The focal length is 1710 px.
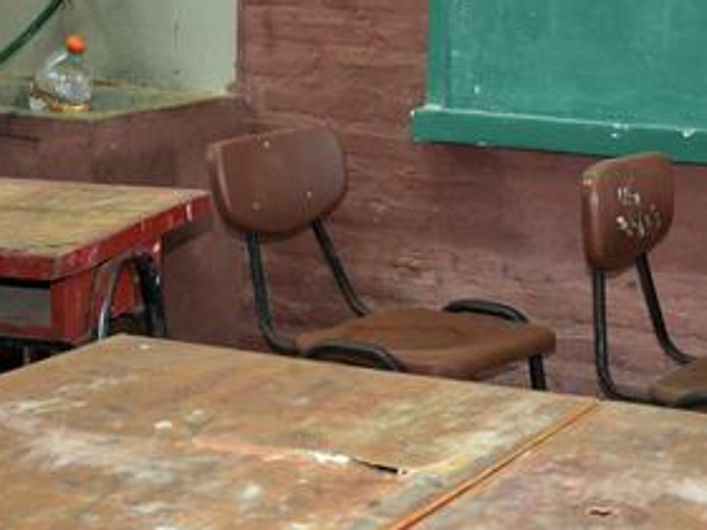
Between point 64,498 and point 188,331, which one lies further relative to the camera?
point 188,331

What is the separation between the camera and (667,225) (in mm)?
3415

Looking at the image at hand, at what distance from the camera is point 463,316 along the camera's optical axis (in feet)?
11.9

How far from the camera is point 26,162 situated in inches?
160

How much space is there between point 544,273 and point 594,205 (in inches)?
36.8

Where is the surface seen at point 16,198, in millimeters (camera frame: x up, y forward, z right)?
(118, 3095, -595)

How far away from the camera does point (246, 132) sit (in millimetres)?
4354

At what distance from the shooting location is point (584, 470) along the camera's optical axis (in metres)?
1.67

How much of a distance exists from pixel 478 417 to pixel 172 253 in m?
2.32

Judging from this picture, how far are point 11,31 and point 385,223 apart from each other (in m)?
1.15

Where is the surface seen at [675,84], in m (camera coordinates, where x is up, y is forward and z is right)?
(0.41, 3.80, 0.72)

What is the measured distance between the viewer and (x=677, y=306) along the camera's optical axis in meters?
3.89

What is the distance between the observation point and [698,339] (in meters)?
3.88

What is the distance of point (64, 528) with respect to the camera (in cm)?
150

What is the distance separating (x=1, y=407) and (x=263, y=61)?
2.49 meters

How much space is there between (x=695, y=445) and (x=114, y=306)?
1.45 m

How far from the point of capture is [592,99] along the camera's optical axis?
3.90m

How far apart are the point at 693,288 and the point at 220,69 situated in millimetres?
1321

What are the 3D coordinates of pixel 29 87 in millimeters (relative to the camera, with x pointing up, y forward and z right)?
(455, 4484, -828)
